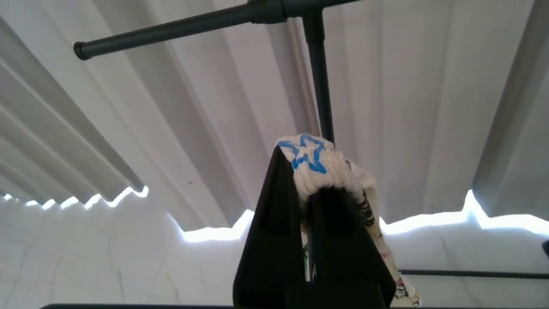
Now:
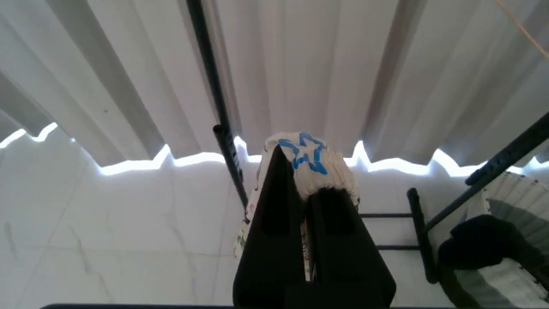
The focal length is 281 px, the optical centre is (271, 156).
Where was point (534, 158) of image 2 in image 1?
out of view
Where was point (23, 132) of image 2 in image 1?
[130, 190]
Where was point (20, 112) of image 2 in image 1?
[129, 173]
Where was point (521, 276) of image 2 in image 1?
out of view
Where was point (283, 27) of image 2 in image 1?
[377, 75]
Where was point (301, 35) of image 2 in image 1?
[398, 81]
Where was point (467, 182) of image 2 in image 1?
out of view
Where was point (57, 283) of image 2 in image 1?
out of view
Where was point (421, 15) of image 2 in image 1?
out of view
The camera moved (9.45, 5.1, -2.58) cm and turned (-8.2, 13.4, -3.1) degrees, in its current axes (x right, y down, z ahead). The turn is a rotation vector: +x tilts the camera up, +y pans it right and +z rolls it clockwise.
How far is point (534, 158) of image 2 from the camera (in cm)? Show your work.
Match in image 1: out of view, so can't triangulate
Estimated depth ≈ 117.2 cm
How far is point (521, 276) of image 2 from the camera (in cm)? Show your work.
Match in image 1: out of view, so can't triangulate
Estimated depth ≈ 71.4 cm
